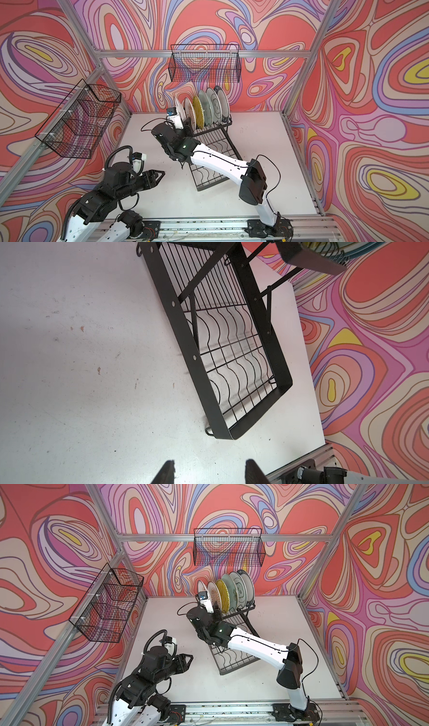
### What left-right shift would put the TCP in line with the dish rack at [195, 358]? No need to be exact.
Left 2 cm.

### Along the gripper's pointing direction, would the dish rack at [195, 358] lie beyond a 40 cm advance? Reply YES or NO.
NO.

